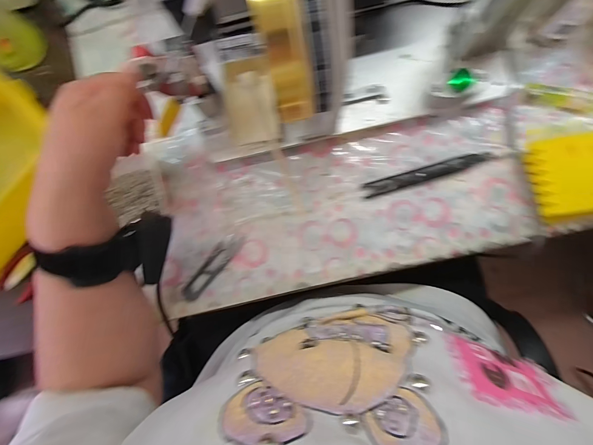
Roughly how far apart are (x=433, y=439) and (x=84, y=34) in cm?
56.4

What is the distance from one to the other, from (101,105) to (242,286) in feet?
0.735

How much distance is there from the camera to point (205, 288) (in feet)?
1.149

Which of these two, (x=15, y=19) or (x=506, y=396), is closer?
(x=506, y=396)

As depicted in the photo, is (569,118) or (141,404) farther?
(569,118)

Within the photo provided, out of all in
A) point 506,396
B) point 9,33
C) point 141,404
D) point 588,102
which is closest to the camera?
point 506,396

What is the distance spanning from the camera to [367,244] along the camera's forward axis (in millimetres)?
341

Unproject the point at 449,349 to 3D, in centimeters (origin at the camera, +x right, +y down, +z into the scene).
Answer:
(12.2, 10.1, 23.5)

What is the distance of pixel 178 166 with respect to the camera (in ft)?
1.162

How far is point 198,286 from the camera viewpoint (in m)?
0.350

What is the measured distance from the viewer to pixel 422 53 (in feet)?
1.092

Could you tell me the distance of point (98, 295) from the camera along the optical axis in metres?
0.257

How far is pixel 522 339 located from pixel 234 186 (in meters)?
0.992

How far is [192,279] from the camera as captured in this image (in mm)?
353

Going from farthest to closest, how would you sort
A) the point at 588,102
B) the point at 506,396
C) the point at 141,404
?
the point at 588,102
the point at 141,404
the point at 506,396

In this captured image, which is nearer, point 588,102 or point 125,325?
point 125,325

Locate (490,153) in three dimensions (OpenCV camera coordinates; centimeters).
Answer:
(21.7, -7.7, 33.0)

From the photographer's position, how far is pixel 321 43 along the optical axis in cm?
16.8

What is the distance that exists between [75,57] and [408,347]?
0.527m

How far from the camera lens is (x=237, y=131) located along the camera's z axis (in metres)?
0.336

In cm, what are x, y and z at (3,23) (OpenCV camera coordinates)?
(-35.6, -24.3, 35.8)

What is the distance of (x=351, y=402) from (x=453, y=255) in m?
0.206

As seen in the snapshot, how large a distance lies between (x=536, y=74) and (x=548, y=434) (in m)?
0.357
